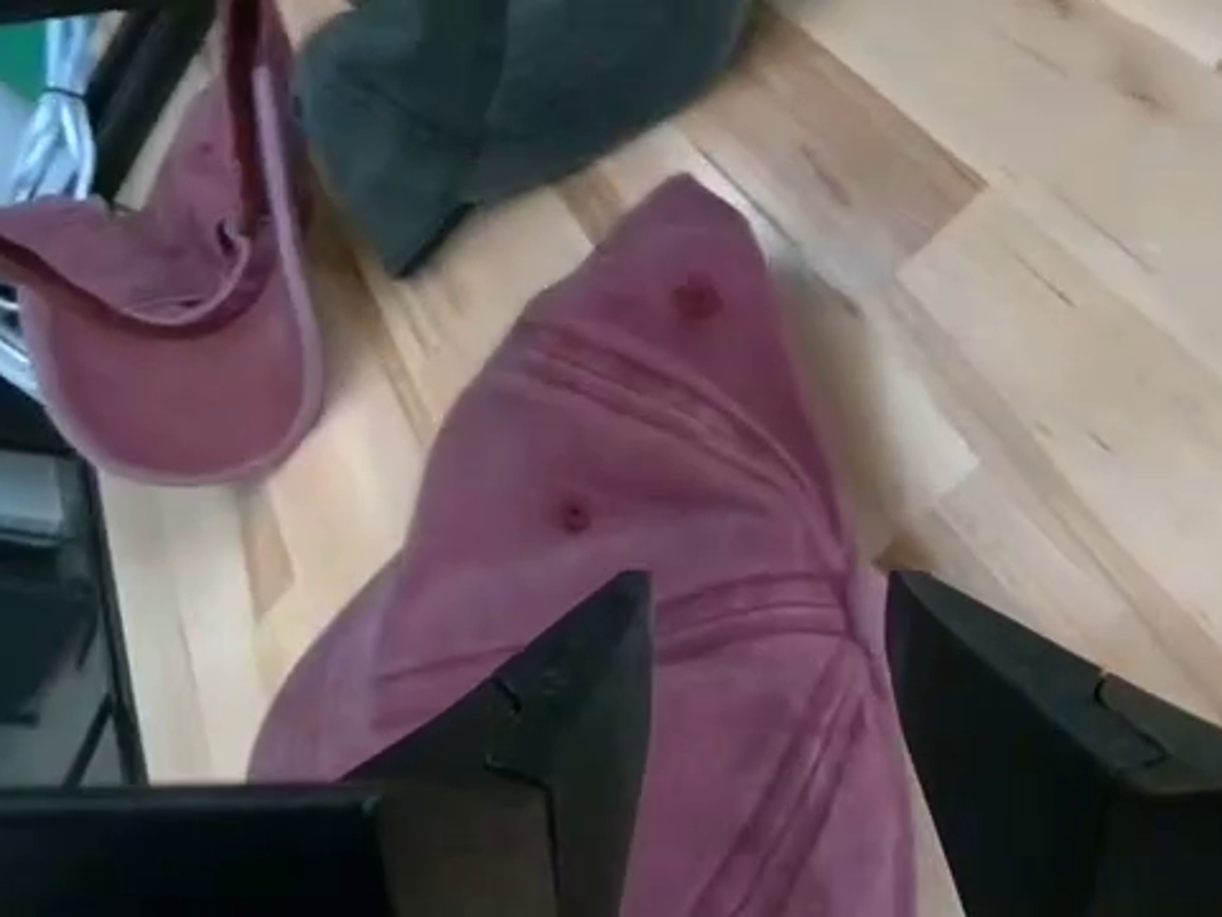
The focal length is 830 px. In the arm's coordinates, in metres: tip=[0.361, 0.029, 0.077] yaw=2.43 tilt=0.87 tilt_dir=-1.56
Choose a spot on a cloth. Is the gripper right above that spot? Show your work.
Cloth: at (635, 510)
Spot straight below the gripper: (996, 626)
Gap right in the image ≈ -0.052 m
Gap up in the image ≈ 0.022 m
Image right, in the arm's axes = (cos(yaw), sin(yaw)) = (cos(2.43), sin(2.43)) = (-0.757, 0.653)
Image up, in the arm's axes = (-sin(yaw), cos(yaw)) = (-0.653, -0.757)
Move = gap right × image right + gap up × image up = -0.052 × (-0.757, 0.653) + 0.022 × (-0.653, -0.757) = (0.025, -0.051) m
Goal = tip + move = (0.361, 0.029) + (0.025, -0.051) = (0.386, -0.022) m
Length of the move = √(0.025² + (-0.051)²) = 0.057 m
Lined up (within 0.02 m)? 0.057 ≥ 0.02, so no
